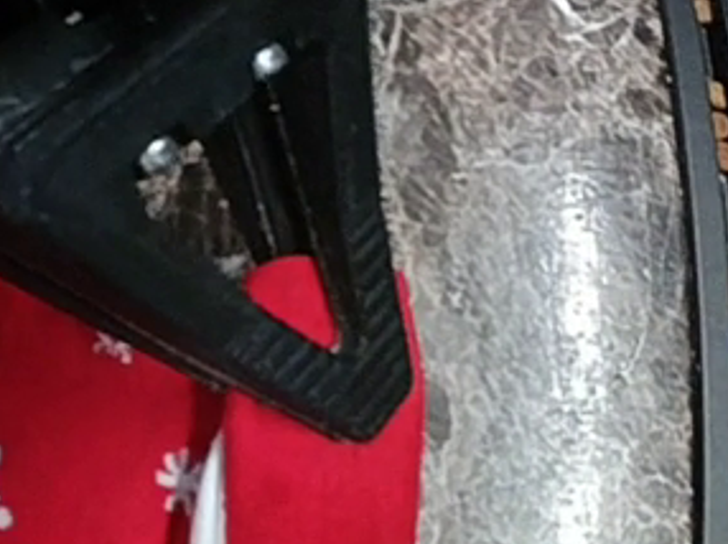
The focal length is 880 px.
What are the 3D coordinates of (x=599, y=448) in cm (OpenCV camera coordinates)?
(4.7, 3.6, 16.9)

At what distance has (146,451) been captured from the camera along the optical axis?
0.155 metres

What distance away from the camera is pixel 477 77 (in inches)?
7.85

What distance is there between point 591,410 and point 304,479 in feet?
0.222

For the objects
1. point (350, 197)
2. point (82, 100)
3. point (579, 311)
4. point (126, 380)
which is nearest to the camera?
point (82, 100)

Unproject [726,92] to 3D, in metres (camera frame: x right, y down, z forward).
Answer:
(0.093, -0.044, 0.208)

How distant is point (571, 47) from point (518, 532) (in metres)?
0.114

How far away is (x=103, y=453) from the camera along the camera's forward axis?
15.4 centimetres

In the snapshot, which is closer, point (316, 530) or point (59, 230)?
point (59, 230)

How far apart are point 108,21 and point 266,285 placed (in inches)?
2.18

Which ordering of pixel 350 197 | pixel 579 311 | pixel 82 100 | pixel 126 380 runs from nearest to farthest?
pixel 82 100 < pixel 350 197 < pixel 126 380 < pixel 579 311

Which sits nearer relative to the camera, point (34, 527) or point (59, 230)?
point (59, 230)

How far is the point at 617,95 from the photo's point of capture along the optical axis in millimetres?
200

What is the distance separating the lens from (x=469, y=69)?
0.200 metres

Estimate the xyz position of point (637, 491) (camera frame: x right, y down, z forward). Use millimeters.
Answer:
(55, 45, 167)

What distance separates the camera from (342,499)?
13.5 centimetres

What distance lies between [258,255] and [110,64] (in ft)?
0.191

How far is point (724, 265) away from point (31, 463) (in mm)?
150

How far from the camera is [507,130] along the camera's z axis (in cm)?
19.5

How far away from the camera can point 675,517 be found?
16.5 cm

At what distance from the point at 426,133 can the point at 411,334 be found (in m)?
0.062

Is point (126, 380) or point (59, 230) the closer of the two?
point (59, 230)

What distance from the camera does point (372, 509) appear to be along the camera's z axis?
13.7cm
